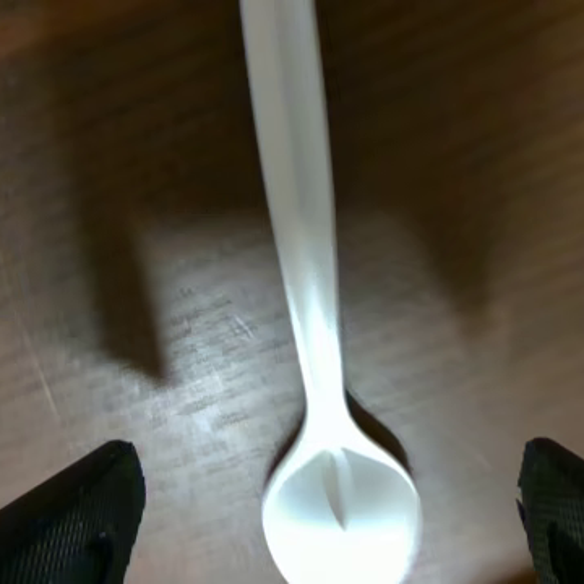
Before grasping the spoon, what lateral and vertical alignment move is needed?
5 mm to the right / 32 mm down
